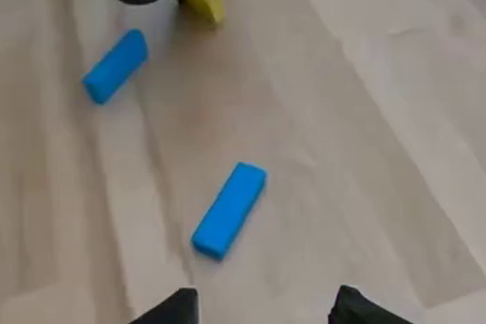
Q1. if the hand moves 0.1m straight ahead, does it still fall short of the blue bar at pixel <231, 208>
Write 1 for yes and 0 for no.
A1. 1

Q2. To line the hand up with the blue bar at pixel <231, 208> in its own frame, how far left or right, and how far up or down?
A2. left: 0.007m, then down: 0.048m

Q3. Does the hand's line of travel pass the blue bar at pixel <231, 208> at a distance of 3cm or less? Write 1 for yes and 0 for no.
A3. 0

